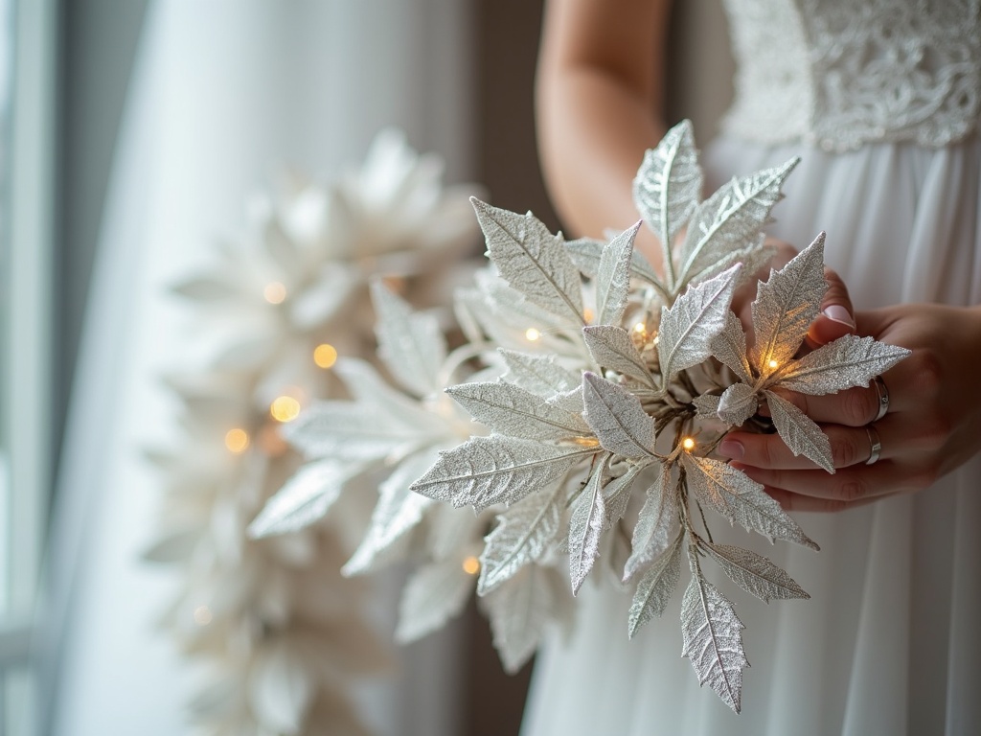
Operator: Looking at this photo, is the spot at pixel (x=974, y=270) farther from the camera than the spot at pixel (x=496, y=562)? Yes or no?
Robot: Yes
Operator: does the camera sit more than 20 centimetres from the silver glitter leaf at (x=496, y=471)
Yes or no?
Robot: Yes
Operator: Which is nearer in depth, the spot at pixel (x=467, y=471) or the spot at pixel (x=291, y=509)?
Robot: The spot at pixel (x=467, y=471)
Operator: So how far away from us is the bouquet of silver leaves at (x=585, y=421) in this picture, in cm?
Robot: About 47.4 centimetres
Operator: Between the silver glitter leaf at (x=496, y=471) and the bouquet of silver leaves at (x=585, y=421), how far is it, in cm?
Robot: About 3.9 centimetres
